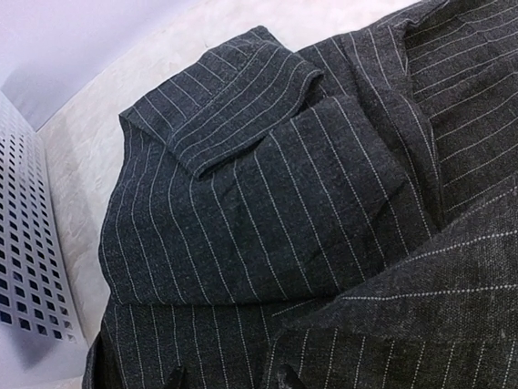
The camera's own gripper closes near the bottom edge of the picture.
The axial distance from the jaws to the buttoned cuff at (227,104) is 12.9cm.
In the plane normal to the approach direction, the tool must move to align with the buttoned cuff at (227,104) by 0.1cm left and 6.8cm up.
